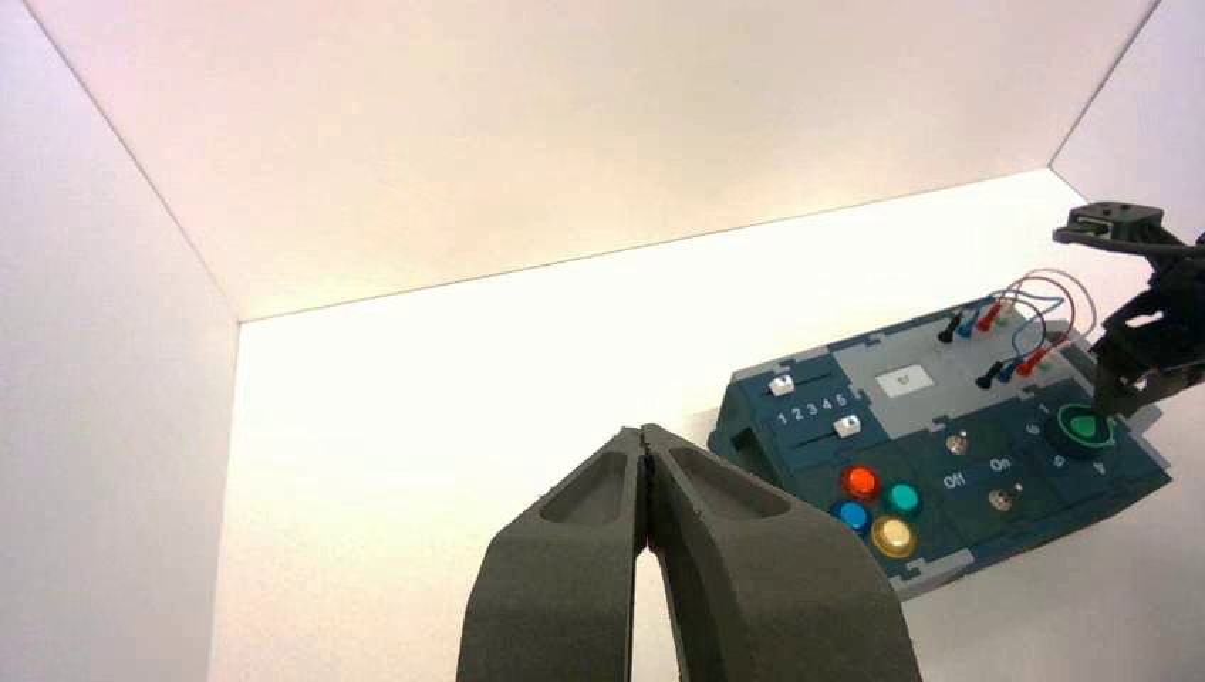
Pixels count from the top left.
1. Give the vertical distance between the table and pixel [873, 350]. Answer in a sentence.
It's 86 mm up.
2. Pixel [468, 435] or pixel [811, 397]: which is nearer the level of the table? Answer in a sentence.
It's pixel [468, 435].
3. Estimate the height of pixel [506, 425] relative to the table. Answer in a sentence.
Its height is 0 mm.
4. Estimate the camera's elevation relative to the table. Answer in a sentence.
It's 557 mm up.
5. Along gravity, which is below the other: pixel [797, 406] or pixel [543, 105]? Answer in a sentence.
Pixel [797, 406] is lower.
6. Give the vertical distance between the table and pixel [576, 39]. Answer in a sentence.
It's 278 mm up.
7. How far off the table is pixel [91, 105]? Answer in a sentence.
It's 281 mm up.
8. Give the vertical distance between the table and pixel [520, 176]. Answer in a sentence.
Its height is 140 mm.
